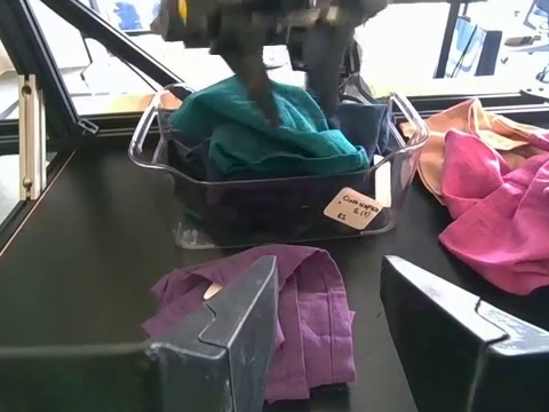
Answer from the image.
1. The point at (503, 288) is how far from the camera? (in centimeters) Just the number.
29.2
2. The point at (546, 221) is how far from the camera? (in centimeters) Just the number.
28.3
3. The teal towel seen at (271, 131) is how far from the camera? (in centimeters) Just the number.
29.8
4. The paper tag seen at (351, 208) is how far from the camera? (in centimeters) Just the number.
32.7
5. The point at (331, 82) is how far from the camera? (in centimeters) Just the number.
30.0
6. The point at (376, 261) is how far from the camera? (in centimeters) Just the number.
33.4
